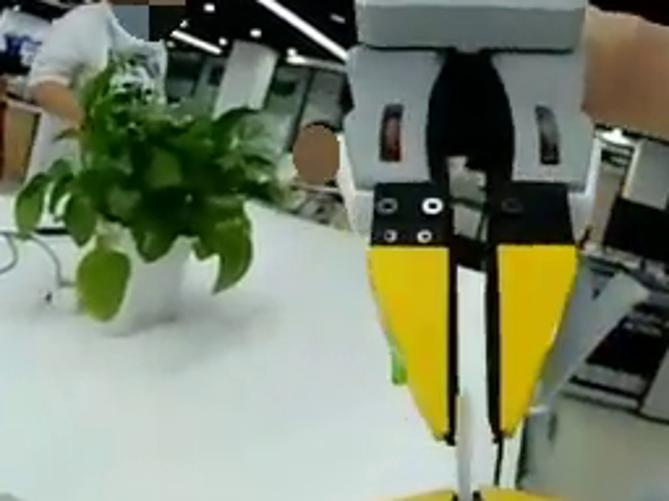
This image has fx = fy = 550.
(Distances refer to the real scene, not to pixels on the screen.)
Now find how far point (181, 66) is from point (233, 272). A rough figure will do.
approximately 5523 mm

Tell me the distance from the viewpoint to point (236, 139). A rough figure will do.
approximately 688 mm

If you measured straight from point (236, 139) to point (529, 303) with a ruler, what would you get? A rough figure will do.
approximately 610 mm

Point (649, 217) is how far from the camera? A rough figure will do.
approximately 2962 mm

Estimate the camera's range to point (181, 66). A rough figure will do.
approximately 5607 mm

distance camera point (50, 387)
A rough figure will do.
approximately 485 mm

Depth to point (299, 410), please. A rough figure will do.
approximately 586 mm

